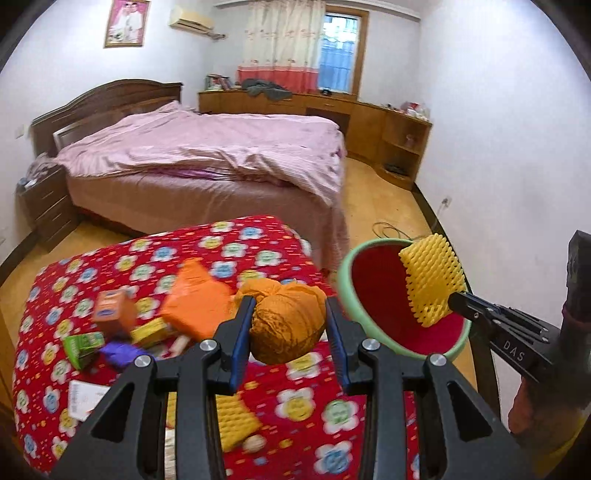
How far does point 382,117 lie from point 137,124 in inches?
106.10

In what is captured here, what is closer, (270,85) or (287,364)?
(287,364)

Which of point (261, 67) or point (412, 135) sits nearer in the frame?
point (412, 135)

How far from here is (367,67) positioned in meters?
2.38

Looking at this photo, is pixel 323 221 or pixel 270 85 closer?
pixel 323 221

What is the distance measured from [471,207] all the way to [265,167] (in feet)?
4.15

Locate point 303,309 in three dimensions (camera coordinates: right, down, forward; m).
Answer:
(0.005, 0.032, 0.106)

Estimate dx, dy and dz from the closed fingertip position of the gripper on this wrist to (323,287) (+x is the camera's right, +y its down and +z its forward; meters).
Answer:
(0.043, 0.027, 0.187)

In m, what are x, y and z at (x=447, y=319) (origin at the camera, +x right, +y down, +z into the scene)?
(0.283, 0.138, 0.328)

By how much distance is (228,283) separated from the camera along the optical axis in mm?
311

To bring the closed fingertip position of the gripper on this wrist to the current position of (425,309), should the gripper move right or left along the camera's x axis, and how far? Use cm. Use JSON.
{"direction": "right", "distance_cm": 12.3}

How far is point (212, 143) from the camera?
1.09 m

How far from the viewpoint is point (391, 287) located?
1.429 feet

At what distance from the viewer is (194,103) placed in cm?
275.9

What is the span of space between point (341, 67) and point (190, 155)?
307.5 cm

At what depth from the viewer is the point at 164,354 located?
8.25 inches

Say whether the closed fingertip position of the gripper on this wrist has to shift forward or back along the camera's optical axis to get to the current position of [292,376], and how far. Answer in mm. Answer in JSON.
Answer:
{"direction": "forward", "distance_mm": 85}

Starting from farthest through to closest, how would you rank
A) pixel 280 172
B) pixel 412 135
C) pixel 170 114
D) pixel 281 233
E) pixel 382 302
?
1. pixel 412 135
2. pixel 170 114
3. pixel 280 172
4. pixel 382 302
5. pixel 281 233

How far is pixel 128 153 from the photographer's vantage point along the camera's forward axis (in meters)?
0.98

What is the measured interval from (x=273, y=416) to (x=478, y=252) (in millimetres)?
1338

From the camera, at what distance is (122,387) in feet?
0.15

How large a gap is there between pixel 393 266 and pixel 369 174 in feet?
7.61

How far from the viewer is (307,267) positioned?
0.35m

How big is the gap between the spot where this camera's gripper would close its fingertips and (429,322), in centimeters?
13.9

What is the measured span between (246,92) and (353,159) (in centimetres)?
179.5

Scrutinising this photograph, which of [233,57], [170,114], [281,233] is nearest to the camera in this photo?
[281,233]

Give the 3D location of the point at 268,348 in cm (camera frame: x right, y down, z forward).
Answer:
(-1.1, 4.7, 9.3)
